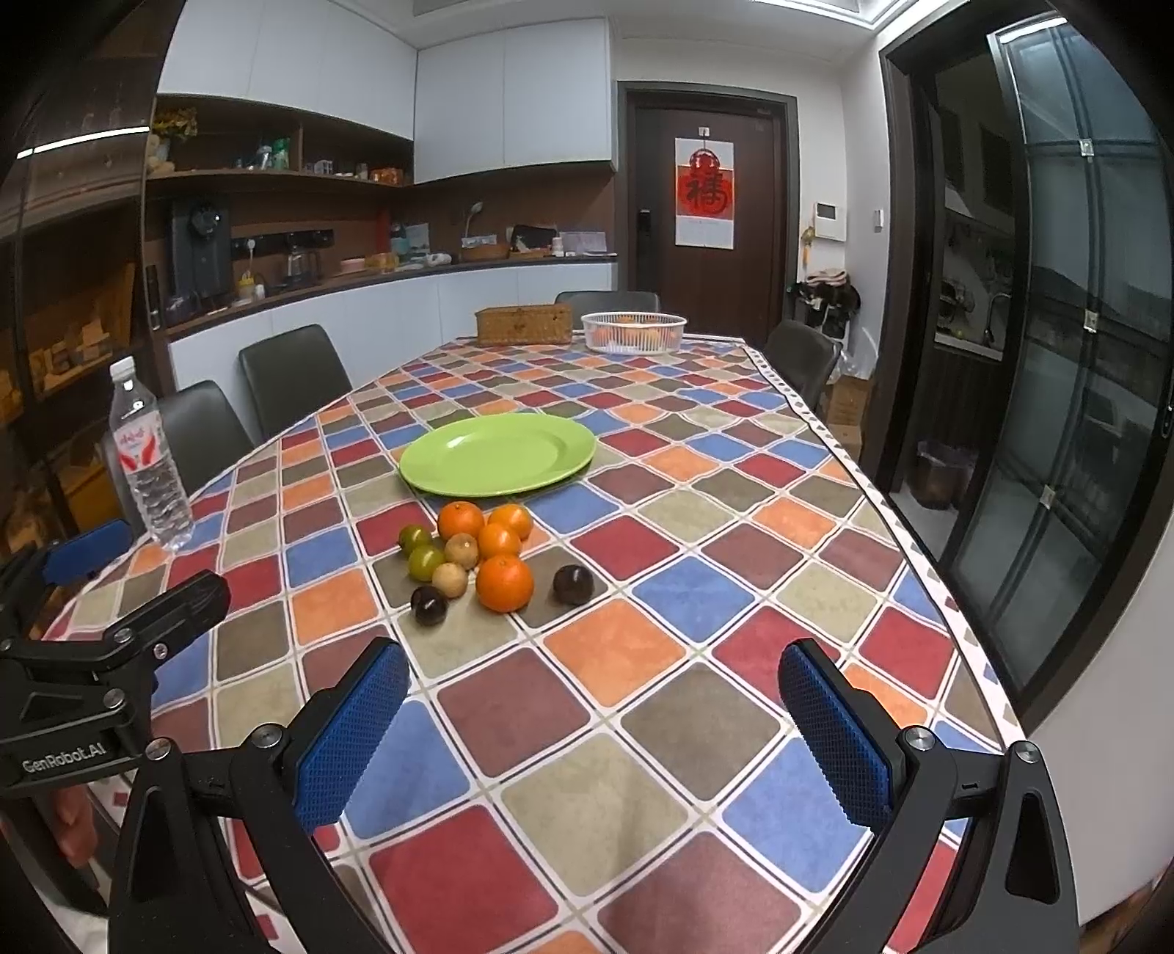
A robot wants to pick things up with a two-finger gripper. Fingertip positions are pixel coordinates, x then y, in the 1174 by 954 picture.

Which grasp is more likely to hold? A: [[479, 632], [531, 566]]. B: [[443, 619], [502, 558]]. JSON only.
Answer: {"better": "A", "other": "slips"}

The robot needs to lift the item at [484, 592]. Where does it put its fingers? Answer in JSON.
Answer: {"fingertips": [[465, 608], [542, 579]]}

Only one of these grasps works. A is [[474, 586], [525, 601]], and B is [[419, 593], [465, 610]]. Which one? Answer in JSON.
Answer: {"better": "B", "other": "finger_hits_object"}

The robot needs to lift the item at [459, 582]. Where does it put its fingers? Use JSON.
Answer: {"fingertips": [[406, 592], [473, 620]]}

